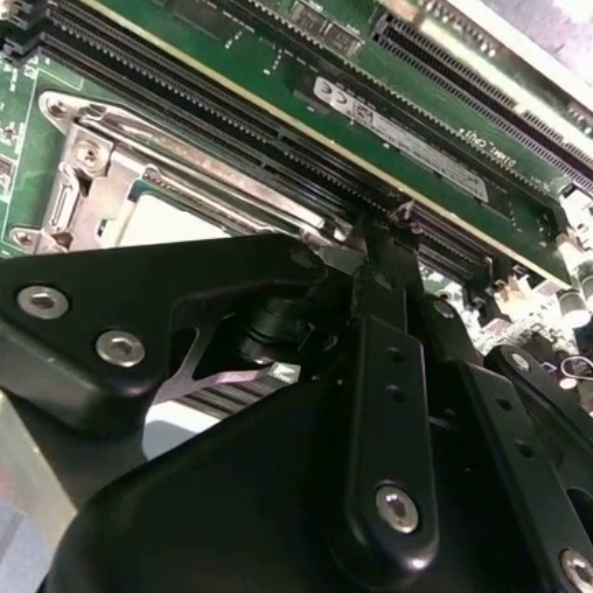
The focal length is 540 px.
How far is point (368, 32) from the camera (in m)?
0.122
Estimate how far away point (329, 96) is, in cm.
11.4
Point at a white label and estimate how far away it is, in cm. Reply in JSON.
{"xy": [328, 92], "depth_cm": 11.5}
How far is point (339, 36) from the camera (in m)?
0.123
